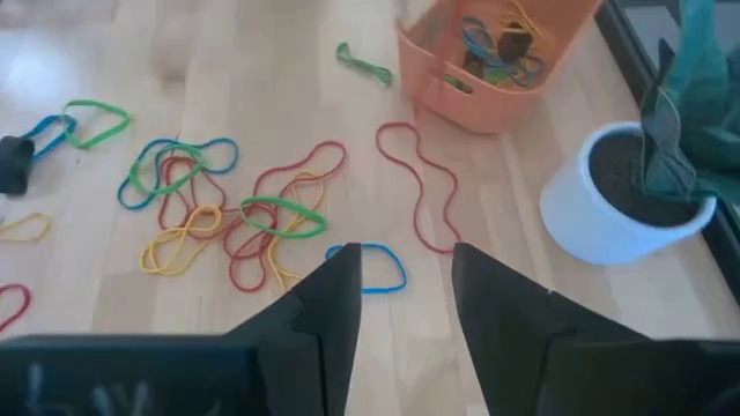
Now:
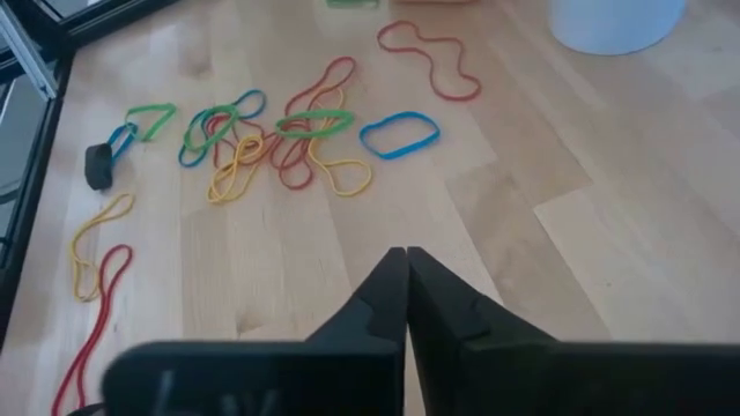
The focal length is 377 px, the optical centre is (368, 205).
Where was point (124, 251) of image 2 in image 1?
[20, 294]
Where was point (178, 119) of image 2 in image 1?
[130, 136]
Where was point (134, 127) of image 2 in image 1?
[72, 125]
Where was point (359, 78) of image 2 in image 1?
[344, 176]
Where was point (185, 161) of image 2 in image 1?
[125, 199]
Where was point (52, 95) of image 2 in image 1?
out of view
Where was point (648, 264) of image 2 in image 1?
out of view
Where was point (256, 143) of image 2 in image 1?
[213, 214]
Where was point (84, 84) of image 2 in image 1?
[18, 26]
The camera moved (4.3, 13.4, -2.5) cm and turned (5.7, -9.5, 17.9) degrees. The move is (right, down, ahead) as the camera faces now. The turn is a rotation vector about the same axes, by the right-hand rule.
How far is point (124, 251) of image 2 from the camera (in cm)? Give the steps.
Match in image 1: (20, 294)
Lens distortion: small
Corrected for the turn = (20, 294) rotated by (-5.7, 9.5, -17.9) degrees = (154, 408)
Disparity in y = 408 - 251 = 157 px
Pixels from centre = 408 - 205 = 203 px
Depth = (focal length × move down - pixels from centre × move ahead) / disparity = (377 × 13.4 - 203 × (-2.5)) / 157 = (5051.8 - (-507.5)) / 157 = 5559.3 / 157 = 35.4 cm
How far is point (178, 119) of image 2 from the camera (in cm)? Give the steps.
Match in image 1: (130, 136)
Lens distortion: small
Corrected for the turn = (130, 136) rotated by (-5.7, 9.5, -17.9) degrees = (207, 238)
Disparity in y = 238 - 119 = 119 px
Pixels from centre = 238 - 205 = 33 px
Depth = (focal length × move down - pixels from centre × move ahead) / disparity = (377 × 13.4 - 33 × (-2.5)) / 119 = (5051.8 - (-82.5)) / 119 = 5134.3 / 119 = 43.1 cm
